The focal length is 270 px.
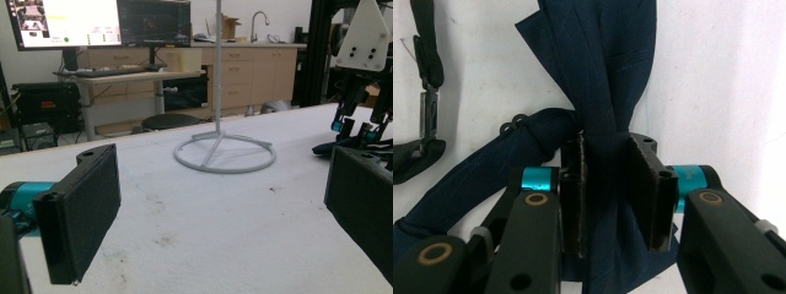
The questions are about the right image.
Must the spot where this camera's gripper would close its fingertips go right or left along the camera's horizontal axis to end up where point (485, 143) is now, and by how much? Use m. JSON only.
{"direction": "left", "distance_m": 0.046}

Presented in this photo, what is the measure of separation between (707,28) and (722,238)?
0.093 m

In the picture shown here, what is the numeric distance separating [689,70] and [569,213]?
0.265 ft

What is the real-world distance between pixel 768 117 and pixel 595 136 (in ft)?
0.274

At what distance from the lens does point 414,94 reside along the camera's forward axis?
10.1 cm

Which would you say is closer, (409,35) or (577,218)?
(577,218)

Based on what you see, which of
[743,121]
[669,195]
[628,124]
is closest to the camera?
[669,195]

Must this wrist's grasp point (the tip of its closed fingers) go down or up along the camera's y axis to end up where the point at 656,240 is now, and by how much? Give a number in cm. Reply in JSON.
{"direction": "down", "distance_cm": 1.9}

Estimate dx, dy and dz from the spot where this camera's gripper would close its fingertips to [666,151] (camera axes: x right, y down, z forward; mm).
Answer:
(28, -4, 2)

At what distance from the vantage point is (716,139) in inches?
4.61

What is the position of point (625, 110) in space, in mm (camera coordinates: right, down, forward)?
(12, -12, 91)

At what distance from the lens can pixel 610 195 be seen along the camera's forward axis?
0.288 ft

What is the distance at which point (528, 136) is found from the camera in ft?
0.292

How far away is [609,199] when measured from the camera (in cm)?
8.8

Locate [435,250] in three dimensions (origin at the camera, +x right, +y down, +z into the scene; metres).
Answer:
(-0.029, 0.020, 0.049)

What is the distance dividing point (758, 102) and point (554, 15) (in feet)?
0.311

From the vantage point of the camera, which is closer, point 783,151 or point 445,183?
point 445,183

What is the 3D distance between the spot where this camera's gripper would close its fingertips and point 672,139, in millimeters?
32

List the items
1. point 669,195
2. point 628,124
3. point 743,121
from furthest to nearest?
point 743,121 → point 628,124 → point 669,195

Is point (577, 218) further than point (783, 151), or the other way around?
point (783, 151)

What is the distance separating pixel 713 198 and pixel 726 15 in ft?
0.286

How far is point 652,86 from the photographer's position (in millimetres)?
112

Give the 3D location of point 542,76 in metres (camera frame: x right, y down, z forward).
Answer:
(-0.019, -0.028, 0.107)

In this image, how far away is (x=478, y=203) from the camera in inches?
3.61

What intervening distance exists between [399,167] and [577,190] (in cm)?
6.6

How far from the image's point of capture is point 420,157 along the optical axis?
0.302 feet

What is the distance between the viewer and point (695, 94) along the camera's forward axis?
11.5 cm
